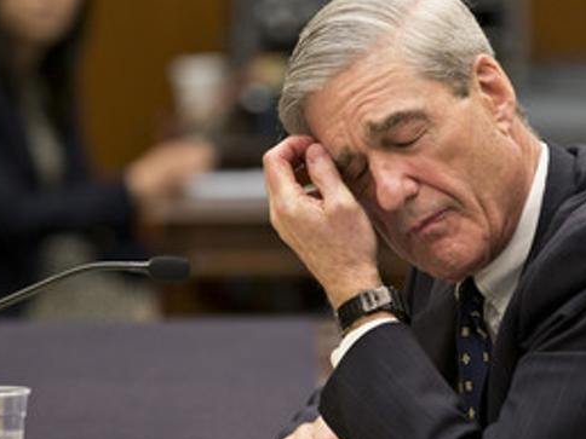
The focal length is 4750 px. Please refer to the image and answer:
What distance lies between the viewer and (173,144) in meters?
11.4

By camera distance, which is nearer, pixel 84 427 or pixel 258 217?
pixel 84 427

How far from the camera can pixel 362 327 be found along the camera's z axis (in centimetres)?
426

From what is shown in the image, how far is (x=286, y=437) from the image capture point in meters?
4.58

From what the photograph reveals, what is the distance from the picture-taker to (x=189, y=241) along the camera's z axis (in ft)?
32.3

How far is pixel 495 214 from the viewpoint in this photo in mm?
4399

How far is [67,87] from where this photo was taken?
10564mm

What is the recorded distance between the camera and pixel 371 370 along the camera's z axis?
164 inches

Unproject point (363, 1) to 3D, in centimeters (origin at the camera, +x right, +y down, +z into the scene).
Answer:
(7, -20, 436)

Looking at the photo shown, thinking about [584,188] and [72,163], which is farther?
[72,163]

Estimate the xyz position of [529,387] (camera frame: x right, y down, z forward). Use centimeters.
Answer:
(20, 15, 409)

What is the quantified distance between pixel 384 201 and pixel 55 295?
5.96 meters

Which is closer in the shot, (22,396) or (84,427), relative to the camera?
(22,396)

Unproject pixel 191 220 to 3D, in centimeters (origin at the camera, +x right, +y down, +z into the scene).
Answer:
(-21, 0, 984)

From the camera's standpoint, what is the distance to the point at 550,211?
14.6ft

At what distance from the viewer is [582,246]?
163 inches

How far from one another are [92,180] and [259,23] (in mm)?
1923

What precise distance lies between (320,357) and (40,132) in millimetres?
4153

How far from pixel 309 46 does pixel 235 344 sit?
2367mm

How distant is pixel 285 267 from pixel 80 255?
0.81 meters

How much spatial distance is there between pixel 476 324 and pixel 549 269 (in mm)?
445

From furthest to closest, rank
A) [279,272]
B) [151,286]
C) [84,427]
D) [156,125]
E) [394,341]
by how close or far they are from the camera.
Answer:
[156,125]
[151,286]
[279,272]
[84,427]
[394,341]

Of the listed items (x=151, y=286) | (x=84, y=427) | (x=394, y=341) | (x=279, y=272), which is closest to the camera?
(x=394, y=341)
